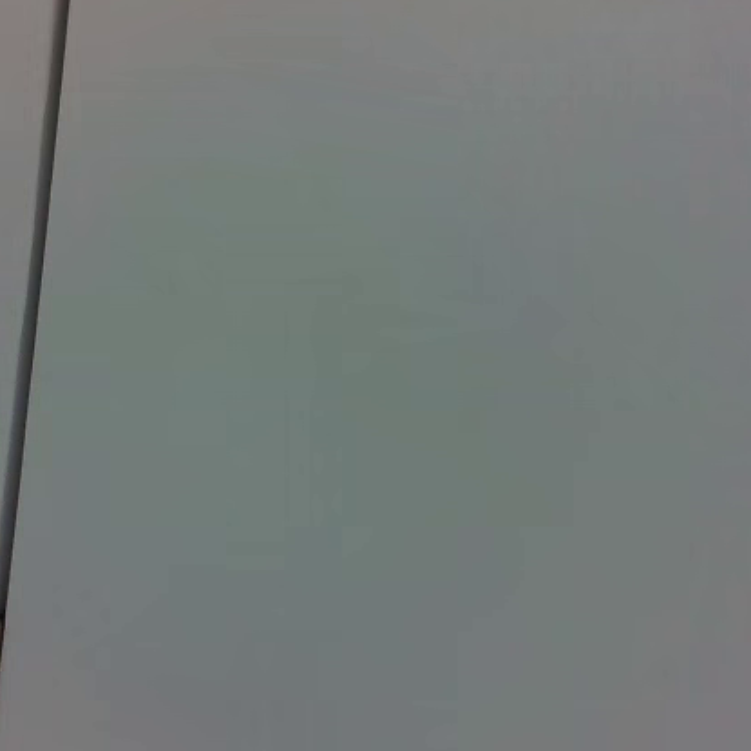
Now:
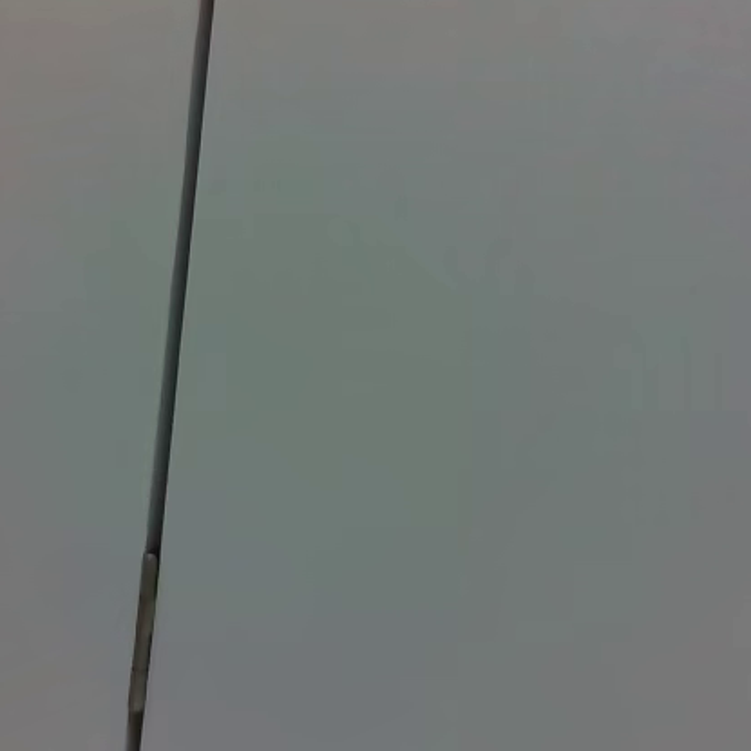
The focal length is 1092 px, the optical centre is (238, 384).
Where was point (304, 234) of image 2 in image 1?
[151, 299]
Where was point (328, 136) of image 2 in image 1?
[173, 205]
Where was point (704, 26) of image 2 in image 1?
[521, 112]
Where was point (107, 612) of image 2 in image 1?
out of view
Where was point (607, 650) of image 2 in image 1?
[439, 708]
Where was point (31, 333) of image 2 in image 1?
out of view
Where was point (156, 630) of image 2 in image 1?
[0, 695]
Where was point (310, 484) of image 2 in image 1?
[155, 545]
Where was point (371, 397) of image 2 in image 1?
[215, 459]
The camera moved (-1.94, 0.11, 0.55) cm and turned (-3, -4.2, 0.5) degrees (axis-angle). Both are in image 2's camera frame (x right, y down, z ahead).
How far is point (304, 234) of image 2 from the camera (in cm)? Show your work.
Match in image 1: (151, 299)
Lens distortion: small
With the camera's turn undone = (151, 299) rotated by (3, 4.2, -0.5) degrees = (230, 242)
Parallax in x = 230 - 304 = -74 px
Pixels from centre = 230 - 238 = -8 px
Depth = (focal length · move right - pixels from centre · move ahead) / parallax = (1092 · (-1.94) - (-8) · 0.55) / (-74) = (-2118.48 - (-4.4)) / (-74) = -2114.08 / (-74) = 28.6 cm
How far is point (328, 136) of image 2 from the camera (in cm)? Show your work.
Match in image 1: (173, 205)
Lens distortion: small
With the camera's turn undone = (173, 205) rotated by (3, 4.2, -0.5) degrees = (251, 146)
Parallax in x = 251 - 328 = -77 px
Pixels from centre = 251 - 238 = 13 px
Depth = (focal length · move right - pixels from centre · move ahead) / parallax = (1092 · (-1.94) - 13 · 0.55) / (-77) = (-2118.48 - 7.15) / (-77) = -2125.63 / (-77) = 27.6 cm
